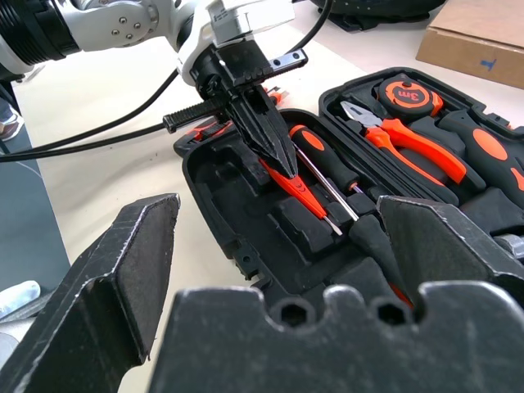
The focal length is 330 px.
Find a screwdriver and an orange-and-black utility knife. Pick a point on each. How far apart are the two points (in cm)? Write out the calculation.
Screwdriver: pixel (324, 157), depth: about 28.2 cm
Orange-and-black utility knife: pixel (386, 134), depth: about 29.4 cm
Offset across the image: about 6.3 cm
Depth offset = 29.4 - 28.2 = 1.2 cm
Straight-line distance = sqrt(offset across the image^2 + depth offset^2) = sqrt(6.3^2 + 1.2^2) = 6.4 cm
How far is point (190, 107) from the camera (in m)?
0.245
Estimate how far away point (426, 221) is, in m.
0.076
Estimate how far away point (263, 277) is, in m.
0.216
